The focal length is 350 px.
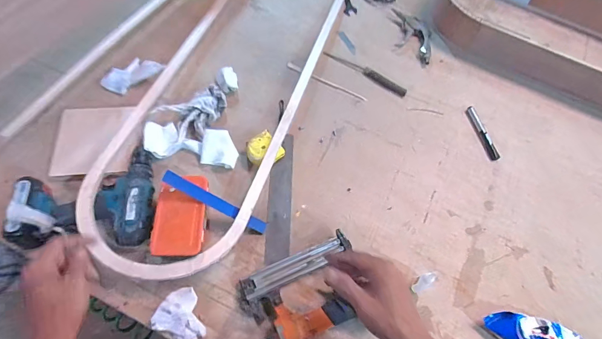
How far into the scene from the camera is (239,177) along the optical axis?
0.705 meters

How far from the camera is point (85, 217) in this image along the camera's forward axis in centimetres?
59.8

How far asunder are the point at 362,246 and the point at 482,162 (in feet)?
1.116

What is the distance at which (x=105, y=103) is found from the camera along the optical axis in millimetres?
761

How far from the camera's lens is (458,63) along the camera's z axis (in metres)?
0.880

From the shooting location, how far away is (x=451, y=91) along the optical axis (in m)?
0.838

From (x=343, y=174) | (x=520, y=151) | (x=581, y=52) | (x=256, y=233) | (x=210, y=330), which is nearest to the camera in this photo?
(x=210, y=330)

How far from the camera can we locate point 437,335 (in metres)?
0.592

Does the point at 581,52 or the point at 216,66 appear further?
the point at 581,52

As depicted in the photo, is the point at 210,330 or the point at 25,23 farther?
the point at 25,23

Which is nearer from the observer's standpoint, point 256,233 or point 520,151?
point 256,233

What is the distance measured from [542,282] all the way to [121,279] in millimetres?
753

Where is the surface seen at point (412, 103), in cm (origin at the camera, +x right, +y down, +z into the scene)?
(26.5, -15.4, 82.5)

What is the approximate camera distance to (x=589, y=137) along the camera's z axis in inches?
30.45

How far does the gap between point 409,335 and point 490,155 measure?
531 millimetres

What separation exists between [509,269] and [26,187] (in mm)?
858

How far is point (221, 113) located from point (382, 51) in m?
0.442

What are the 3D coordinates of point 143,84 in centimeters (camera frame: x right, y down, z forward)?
(-34.7, -18.7, 78.9)

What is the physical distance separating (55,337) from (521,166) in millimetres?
873

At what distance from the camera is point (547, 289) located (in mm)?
632

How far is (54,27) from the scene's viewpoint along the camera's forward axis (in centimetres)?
70.9

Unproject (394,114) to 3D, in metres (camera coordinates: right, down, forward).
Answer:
(0.215, -0.127, 0.805)

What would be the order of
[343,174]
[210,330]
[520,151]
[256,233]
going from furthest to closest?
1. [520,151]
2. [343,174]
3. [256,233]
4. [210,330]
